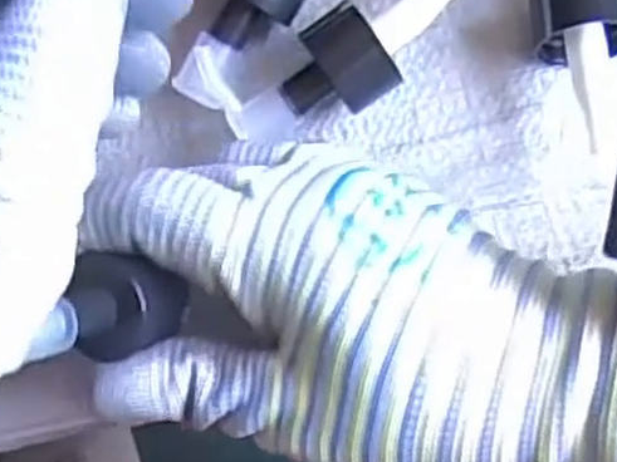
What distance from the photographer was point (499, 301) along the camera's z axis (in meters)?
0.24

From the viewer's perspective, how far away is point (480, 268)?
251 mm

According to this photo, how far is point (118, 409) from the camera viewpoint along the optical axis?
0.26 metres

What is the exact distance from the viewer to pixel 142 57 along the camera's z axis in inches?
10.25

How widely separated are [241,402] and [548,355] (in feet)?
0.27

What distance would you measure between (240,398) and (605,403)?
0.308 feet

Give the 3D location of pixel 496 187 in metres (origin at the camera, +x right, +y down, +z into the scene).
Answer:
(0.062, -0.014, 0.314)

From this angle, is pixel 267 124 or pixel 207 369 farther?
pixel 267 124

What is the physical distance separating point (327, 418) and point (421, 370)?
2.9 centimetres

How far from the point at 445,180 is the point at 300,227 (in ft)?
0.30

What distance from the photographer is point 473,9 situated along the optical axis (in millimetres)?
321

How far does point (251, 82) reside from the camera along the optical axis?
0.32 m

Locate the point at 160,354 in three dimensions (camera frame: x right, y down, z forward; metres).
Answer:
(-0.040, 0.033, 0.262)

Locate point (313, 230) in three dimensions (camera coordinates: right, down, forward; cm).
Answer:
(0.1, 0.0, 24.0)

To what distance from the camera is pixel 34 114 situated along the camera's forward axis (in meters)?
0.19

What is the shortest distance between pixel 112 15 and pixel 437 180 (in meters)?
0.14

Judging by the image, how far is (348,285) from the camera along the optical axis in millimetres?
237

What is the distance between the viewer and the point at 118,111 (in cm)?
26.8
